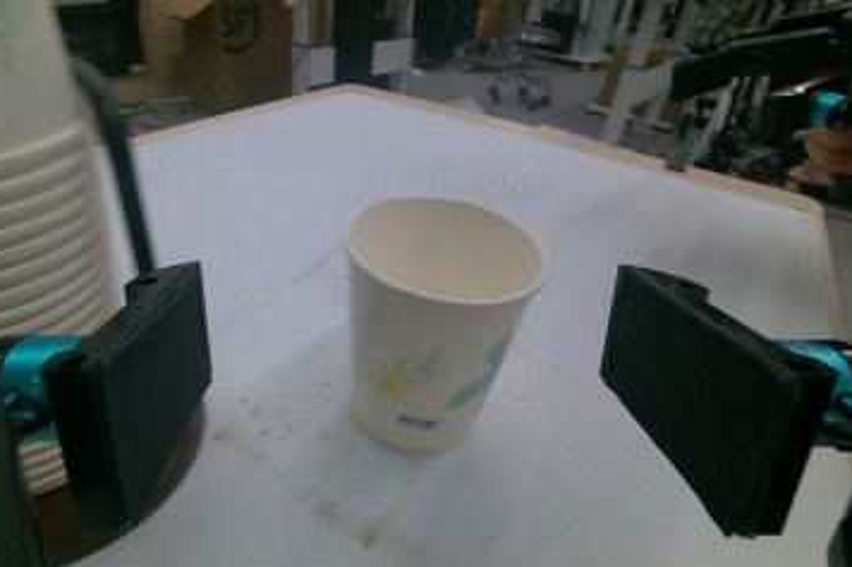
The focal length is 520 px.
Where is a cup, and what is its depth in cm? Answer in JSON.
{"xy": [446, 259], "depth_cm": 21.4}
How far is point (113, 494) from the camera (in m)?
0.068
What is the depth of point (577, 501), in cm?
19.3
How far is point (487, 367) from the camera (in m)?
0.180
